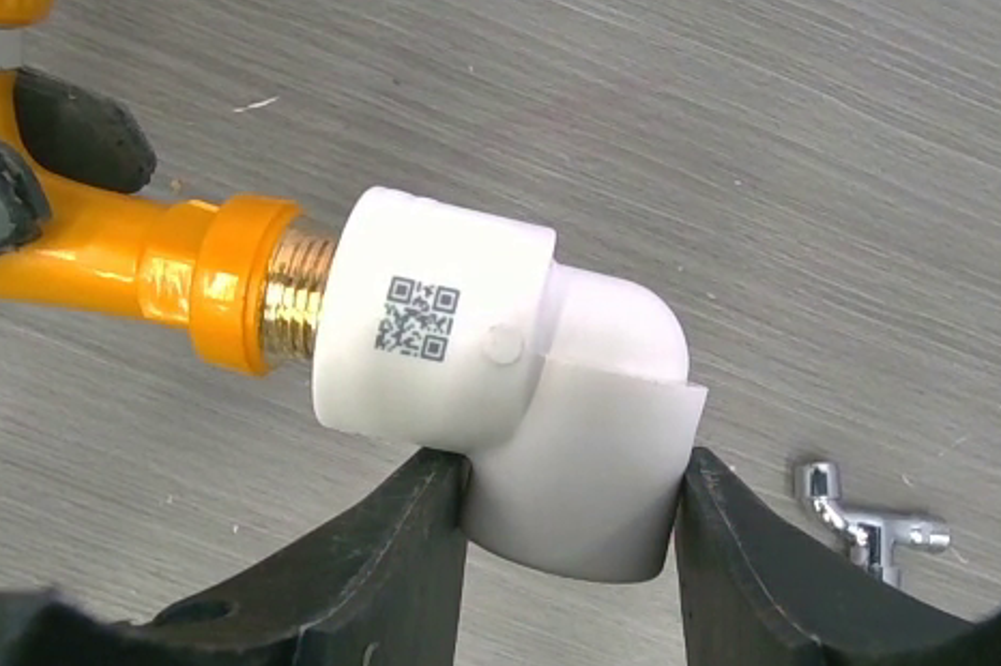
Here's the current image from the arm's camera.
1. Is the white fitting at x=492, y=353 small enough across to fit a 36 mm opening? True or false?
false
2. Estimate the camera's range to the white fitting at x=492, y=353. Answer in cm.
It's 11.8 cm away.
